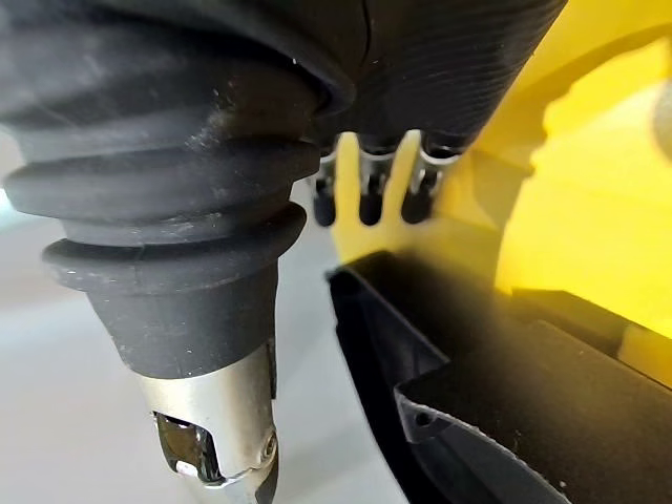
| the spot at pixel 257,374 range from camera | 8.0 centimetres |
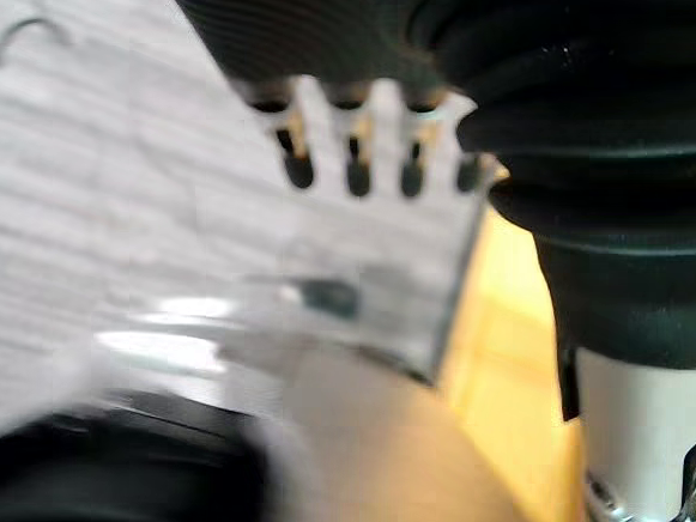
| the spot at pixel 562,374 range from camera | 8.0 centimetres |
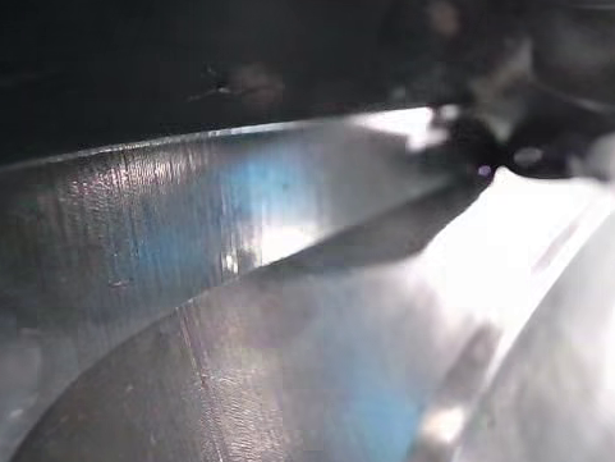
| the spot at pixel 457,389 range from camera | 9.4 centimetres |
